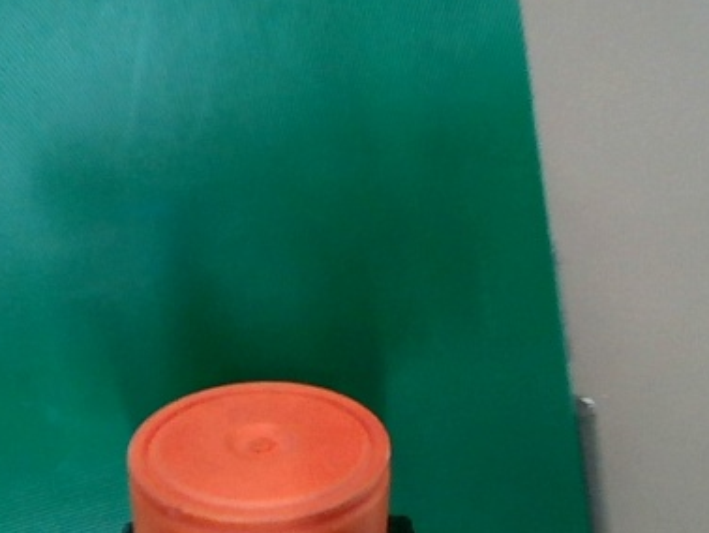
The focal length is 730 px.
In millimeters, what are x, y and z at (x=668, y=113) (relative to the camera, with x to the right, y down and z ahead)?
(110, -54, 261)

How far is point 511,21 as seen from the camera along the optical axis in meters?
0.172

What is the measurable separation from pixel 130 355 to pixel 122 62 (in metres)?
0.066

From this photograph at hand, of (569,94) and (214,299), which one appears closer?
(214,299)

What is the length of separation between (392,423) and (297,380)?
2.7cm

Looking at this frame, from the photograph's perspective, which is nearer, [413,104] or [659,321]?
[413,104]

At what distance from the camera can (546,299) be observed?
0.184 metres

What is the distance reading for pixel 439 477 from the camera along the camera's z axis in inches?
7.34

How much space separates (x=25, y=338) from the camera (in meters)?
0.161

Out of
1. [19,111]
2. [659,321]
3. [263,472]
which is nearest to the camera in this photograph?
[263,472]

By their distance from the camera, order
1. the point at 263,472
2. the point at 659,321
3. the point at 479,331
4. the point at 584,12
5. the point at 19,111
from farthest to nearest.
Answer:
the point at 659,321 → the point at 584,12 → the point at 479,331 → the point at 19,111 → the point at 263,472

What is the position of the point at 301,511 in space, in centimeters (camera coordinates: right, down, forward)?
(-0.8, 3.8, 11.2)

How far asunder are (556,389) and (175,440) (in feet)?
0.336

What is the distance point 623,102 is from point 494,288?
0.115 meters

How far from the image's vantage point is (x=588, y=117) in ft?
0.837

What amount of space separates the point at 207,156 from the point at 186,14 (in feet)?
0.102

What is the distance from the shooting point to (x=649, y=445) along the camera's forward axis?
278 mm

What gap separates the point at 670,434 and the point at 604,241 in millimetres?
81

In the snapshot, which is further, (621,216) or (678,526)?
(678,526)

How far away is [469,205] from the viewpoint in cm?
17.6

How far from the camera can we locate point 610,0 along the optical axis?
25.1cm

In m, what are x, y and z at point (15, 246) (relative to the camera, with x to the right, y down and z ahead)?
(-0.075, -0.004, 0.158)

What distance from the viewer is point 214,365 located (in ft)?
0.558
